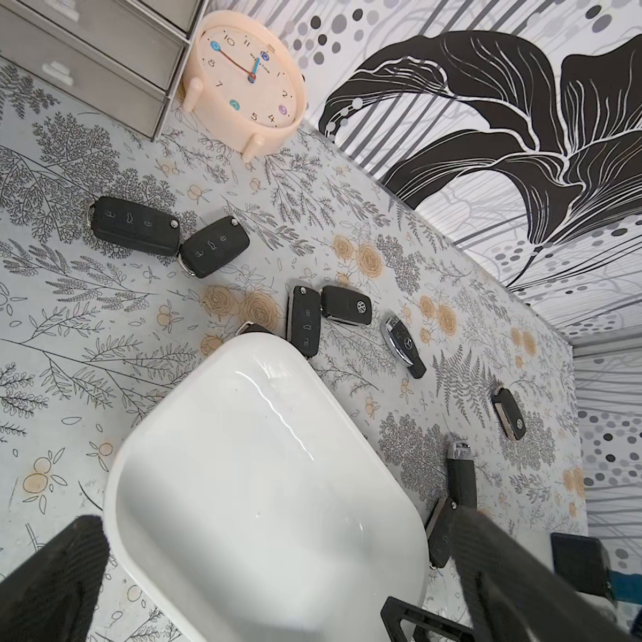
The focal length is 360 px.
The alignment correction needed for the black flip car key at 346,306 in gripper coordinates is 0.08 m to the right and 0.07 m down.
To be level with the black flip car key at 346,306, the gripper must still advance 0.28 m.
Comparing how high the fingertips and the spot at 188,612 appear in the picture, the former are higher.
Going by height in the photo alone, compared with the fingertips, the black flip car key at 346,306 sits higher.
